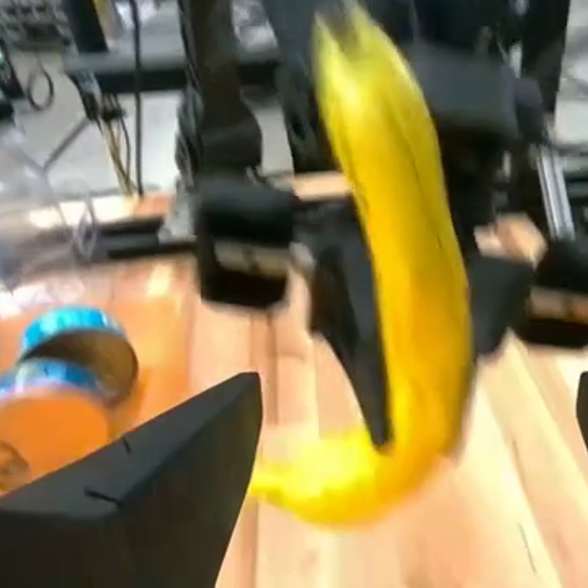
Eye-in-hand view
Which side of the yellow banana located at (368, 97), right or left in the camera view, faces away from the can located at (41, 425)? right
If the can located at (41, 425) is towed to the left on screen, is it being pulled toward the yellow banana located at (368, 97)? no
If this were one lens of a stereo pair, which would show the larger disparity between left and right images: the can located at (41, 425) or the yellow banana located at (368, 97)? the yellow banana
